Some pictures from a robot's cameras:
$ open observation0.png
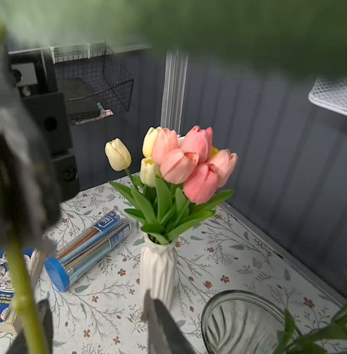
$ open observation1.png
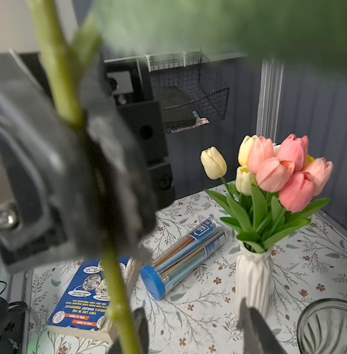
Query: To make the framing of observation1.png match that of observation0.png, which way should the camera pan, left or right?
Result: right
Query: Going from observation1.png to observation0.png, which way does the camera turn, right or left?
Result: right
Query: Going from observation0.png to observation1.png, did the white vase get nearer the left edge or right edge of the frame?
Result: right edge
